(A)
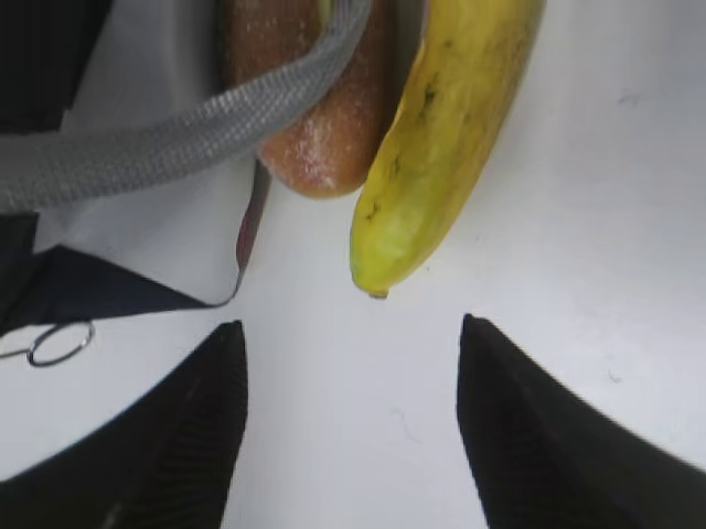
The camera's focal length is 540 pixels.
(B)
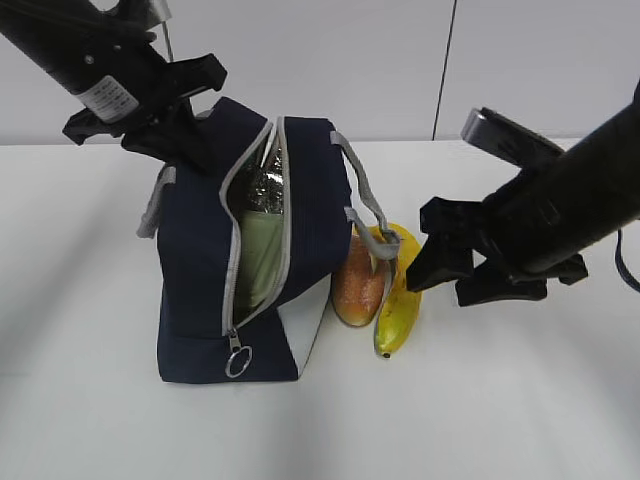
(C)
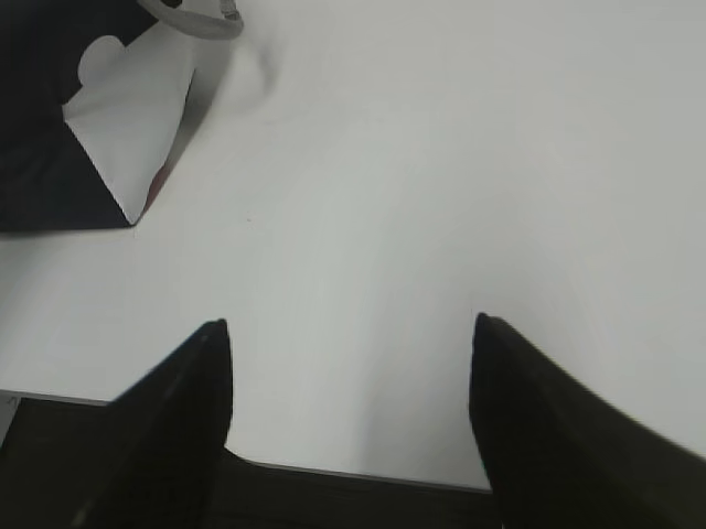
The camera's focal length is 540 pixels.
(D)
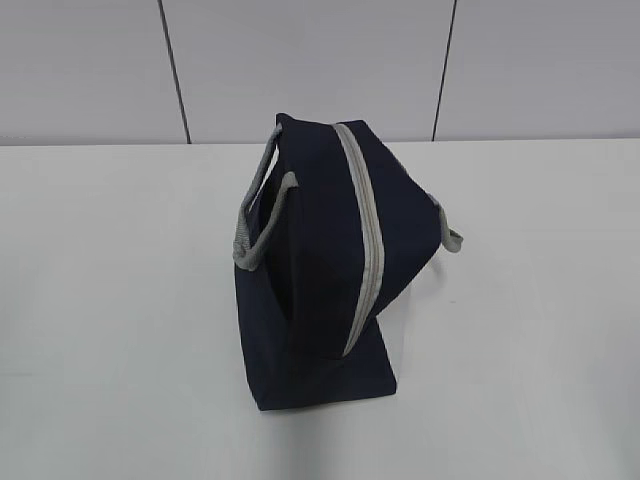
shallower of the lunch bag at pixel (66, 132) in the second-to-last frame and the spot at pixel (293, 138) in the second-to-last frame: lunch bag at pixel (66, 132) in the second-to-last frame
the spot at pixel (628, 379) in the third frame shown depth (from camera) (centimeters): 32
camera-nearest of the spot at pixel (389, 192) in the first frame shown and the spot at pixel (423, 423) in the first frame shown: spot at pixel (389, 192) in the first frame shown
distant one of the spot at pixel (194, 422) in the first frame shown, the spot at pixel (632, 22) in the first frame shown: spot at pixel (632, 22) in the first frame shown
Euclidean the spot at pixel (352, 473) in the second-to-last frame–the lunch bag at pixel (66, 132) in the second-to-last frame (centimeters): 28
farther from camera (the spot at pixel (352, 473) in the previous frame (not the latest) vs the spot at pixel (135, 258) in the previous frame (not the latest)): spot at pixel (135, 258) in the previous frame (not the latest)
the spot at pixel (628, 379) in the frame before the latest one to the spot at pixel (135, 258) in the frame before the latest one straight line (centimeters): 34
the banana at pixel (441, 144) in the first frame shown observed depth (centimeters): 19
